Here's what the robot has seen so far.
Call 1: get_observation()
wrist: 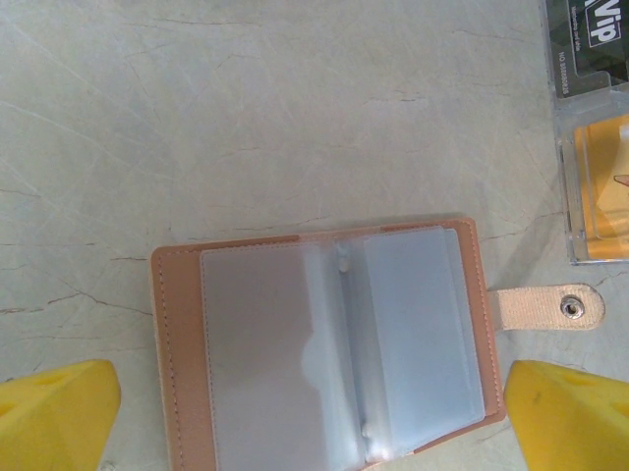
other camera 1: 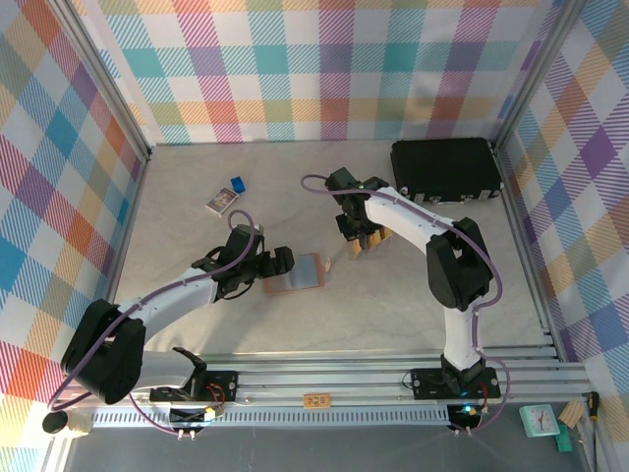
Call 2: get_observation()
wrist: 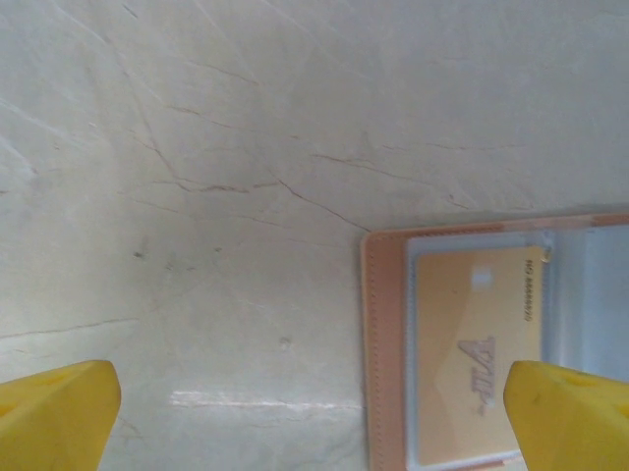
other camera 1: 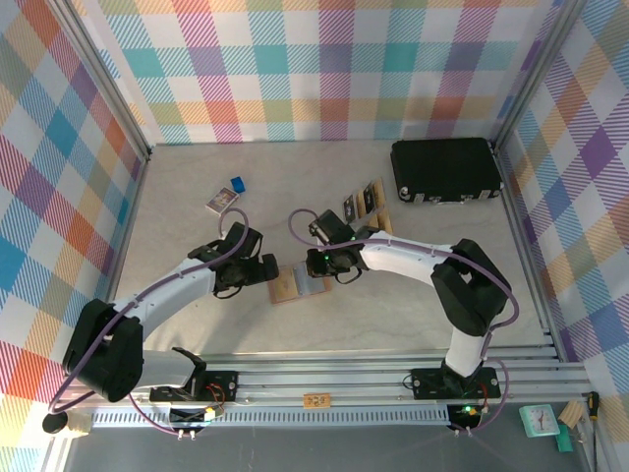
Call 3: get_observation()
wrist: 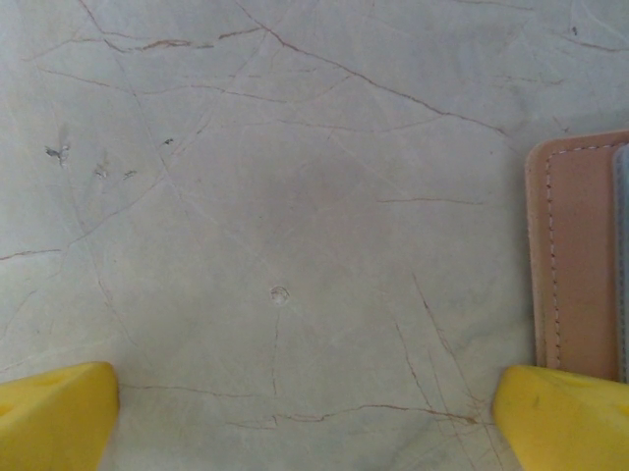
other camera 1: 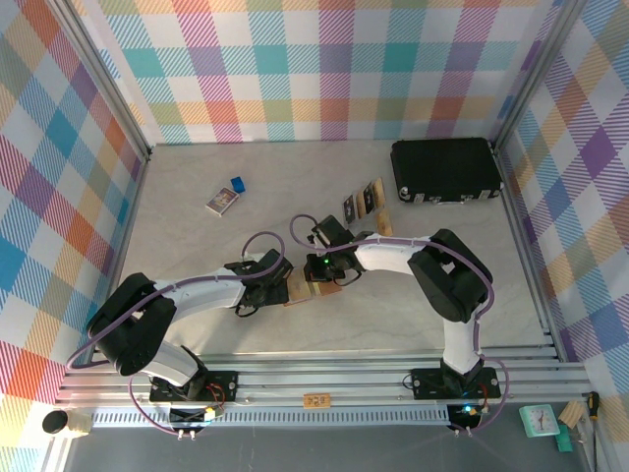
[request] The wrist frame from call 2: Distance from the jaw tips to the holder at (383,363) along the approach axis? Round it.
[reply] The holder at (383,363): 2 in.
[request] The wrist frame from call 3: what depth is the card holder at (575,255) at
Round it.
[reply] About 3 in from the camera.
